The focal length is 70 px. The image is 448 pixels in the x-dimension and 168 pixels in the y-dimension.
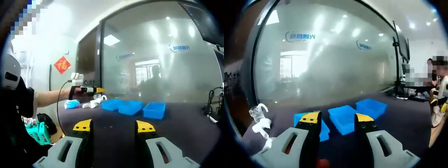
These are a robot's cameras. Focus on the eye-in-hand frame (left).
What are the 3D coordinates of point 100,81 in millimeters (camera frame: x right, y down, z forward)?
(-223, -78, 1054)

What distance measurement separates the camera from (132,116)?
1.333ft

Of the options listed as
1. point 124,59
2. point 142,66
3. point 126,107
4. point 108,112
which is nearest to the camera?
point 126,107

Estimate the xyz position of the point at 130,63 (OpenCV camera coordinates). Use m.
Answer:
(0.167, -0.260, 0.792)

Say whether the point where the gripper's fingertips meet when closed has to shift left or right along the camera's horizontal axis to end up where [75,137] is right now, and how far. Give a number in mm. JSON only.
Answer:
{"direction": "left", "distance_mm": 53}

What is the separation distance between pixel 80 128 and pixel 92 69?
135.0cm

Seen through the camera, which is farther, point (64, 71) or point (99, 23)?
point (64, 71)

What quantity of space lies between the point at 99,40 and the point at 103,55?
0.30m

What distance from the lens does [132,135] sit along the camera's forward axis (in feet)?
0.73

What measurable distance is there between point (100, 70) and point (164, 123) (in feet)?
3.28

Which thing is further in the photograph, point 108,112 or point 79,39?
point 79,39

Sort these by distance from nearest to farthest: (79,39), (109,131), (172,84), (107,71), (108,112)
(109,131), (108,112), (172,84), (107,71), (79,39)

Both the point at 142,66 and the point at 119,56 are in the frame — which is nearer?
the point at 142,66

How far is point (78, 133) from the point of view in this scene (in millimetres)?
63

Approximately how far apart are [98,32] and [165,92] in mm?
1376

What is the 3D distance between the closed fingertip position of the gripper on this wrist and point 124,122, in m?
0.25

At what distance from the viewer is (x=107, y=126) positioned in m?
0.30

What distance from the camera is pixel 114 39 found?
2.952 ft

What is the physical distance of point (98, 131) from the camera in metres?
0.26

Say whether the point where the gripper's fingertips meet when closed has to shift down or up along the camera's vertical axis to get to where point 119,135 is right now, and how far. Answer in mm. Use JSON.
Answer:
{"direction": "down", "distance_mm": 126}

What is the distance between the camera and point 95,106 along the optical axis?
60.5cm

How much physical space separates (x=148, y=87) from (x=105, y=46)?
851 mm

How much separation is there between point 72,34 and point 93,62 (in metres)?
1.28

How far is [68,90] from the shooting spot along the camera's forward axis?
32.7 centimetres

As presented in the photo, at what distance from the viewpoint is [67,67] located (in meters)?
1.47

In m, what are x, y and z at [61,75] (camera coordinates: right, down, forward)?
(-1.253, -0.263, 1.377)

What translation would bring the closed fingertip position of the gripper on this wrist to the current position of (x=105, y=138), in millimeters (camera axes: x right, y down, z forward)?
(-46, 129, 87)
